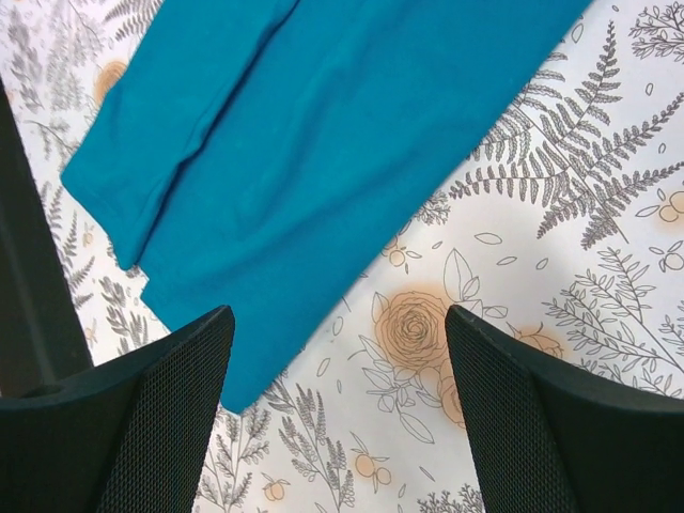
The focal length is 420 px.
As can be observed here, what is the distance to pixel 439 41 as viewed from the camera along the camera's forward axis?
208mm

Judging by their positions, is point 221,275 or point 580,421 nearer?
point 580,421

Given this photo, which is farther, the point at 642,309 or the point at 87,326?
the point at 87,326

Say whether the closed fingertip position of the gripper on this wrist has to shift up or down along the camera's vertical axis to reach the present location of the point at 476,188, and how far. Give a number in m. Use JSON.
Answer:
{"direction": "up", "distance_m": 0.054}

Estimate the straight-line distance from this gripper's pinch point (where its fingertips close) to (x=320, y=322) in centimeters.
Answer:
8.3

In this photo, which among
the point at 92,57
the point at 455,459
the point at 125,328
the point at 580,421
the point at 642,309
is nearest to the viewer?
the point at 580,421

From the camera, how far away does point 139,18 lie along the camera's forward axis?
0.308 meters

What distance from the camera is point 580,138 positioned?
184 mm

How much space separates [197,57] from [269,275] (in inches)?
6.19

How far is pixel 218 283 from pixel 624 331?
21.5cm

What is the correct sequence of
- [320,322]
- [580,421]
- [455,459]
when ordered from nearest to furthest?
[580,421], [455,459], [320,322]

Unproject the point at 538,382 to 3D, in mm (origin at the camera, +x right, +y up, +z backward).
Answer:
(38, -24, -81)

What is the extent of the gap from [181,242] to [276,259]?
0.078m

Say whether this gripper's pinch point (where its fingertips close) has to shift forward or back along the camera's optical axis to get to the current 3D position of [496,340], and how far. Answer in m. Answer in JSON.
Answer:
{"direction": "back", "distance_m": 0.042}

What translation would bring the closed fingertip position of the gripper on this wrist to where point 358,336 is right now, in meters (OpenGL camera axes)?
(0.010, -0.021, -0.075)

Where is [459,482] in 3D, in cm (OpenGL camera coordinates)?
(5.6, -10.6, -20.0)

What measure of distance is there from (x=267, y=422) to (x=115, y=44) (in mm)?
300

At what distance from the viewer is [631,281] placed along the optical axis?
174 mm

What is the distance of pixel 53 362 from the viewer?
334mm

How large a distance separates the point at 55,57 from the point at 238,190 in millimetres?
238

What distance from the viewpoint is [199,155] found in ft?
0.903

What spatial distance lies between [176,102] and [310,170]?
12.0 cm

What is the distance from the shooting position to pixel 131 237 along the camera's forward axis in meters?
0.293

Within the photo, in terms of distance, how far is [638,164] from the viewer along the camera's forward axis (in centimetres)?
17.5

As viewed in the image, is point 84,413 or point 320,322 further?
point 320,322

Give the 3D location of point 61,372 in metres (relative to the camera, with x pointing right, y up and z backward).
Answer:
(-0.223, -0.088, -0.329)

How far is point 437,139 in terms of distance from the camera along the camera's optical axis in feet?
0.677
